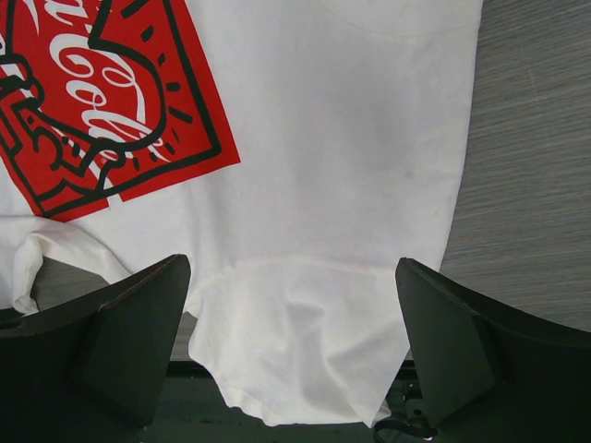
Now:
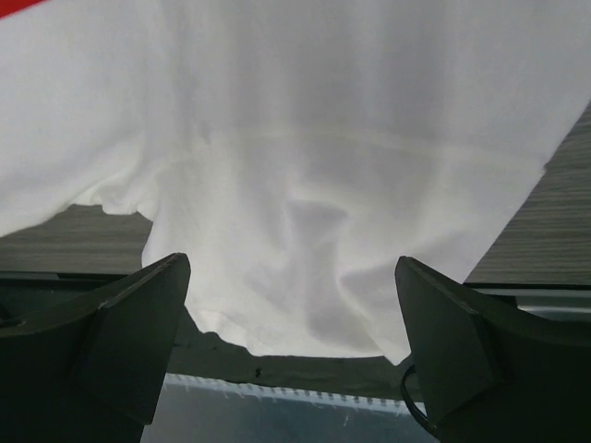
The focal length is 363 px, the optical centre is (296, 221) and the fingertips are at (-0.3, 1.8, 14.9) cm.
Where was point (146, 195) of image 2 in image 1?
[194, 301]
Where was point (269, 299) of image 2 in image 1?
[275, 375]
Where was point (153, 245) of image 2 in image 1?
[197, 335]
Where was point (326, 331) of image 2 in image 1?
[317, 399]
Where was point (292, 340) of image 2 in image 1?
[294, 408]
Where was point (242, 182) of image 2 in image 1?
[255, 291]
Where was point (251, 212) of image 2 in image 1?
[262, 311]
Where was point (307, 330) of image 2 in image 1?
[304, 399]
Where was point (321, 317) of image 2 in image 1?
[313, 387]
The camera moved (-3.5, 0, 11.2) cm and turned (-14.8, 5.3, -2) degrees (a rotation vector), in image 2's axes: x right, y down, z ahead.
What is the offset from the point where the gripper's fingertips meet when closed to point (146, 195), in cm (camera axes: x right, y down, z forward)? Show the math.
In image 1: (194, 301)
Lens distortion: small, but there's too little parallax to triangulate reliably
Depth by eye ≈ 23.0 cm
Right of the camera = (x − centre x) × depth ÷ focal length = (146 − 296) × 23.0 ÷ 363 = -9.5 cm
Down from the camera = (y − centre y) × depth ÷ focal length = (195 − 221) × 23.0 ÷ 363 = -1.6 cm
From the fingertips = (right, down, depth) − fingertips = (-9.5, -1.6, 23.0) − (-0.3, 1.8, 14.9) = (-9.2, -3.4, 8.1) cm
If I closed now, would that point be between the fingertips? no
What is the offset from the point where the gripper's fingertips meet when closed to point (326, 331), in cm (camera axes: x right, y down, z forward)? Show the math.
In image 1: (317, 399)
Lens distortion: small
With the camera's turn undone = (317, 399) rotated by (14.8, -5.3, 2) degrees = (279, 294)
Parallax in x = 279 − 326 = -47 px
Pixels from centre = 279 − 296 = -17 px
Depth = (focal length × move right − pixels from centre × move ahead) ÷ parallax = (363 × (-3.5) − (-17) × 11.2) ÷ (-47) = (-1270.5 − (-190.4)) ÷ (-47) = -1080.1 ÷ (-47) = 23.0 cm
Right of the camera = (x − centre x) × depth ÷ focal length = (326 − 296) × 23.0 ÷ 363 = 1.9 cm
Down from the camera = (y − centre y) × depth ÷ focal length = (331 − 221) × 23.0 ÷ 363 = 7.0 cm
From the fingertips = (right, down, depth) − fingertips = (1.9, 7.0, 23.0) − (-0.3, 1.8, 14.9) = (2.2, 5.2, 8.1) cm
If I closed now, would that point be between the fingertips? no
